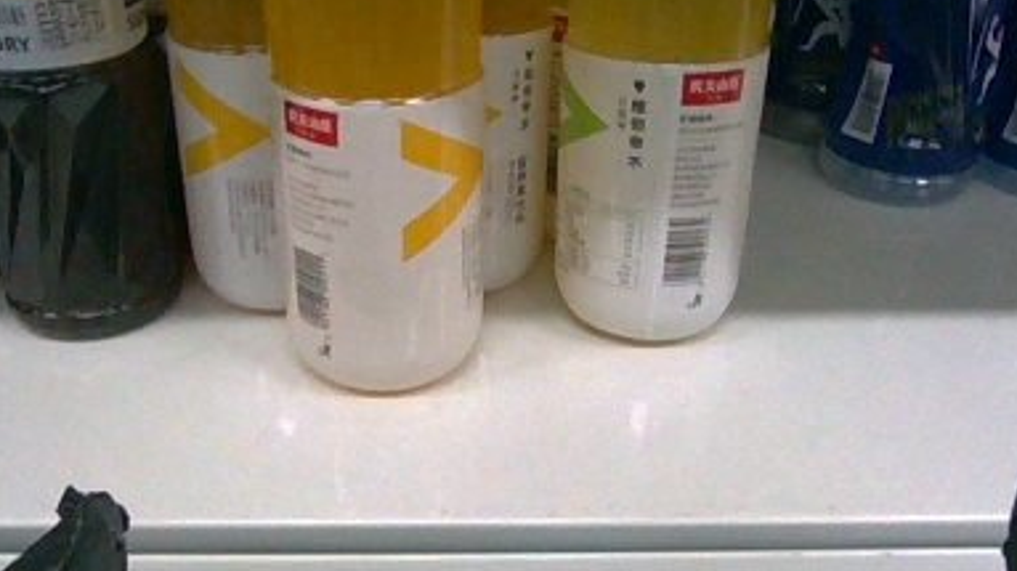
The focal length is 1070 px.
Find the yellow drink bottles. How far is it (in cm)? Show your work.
Location: (381, 67)
Edge pixels: (272, 76), (482, 74)
Size in the image = sqrt((482 - 272)**2 + (76 - 74)**2) = 210 px
True size ~ 6.0 cm
Depth = focal length * true size / size in the image = 1070 * 6.0 / 210 = 30.6 cm
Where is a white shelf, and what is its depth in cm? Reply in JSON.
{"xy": [468, 484], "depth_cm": 31.1}
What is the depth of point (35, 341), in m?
0.371
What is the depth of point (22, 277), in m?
0.362
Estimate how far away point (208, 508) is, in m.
0.301
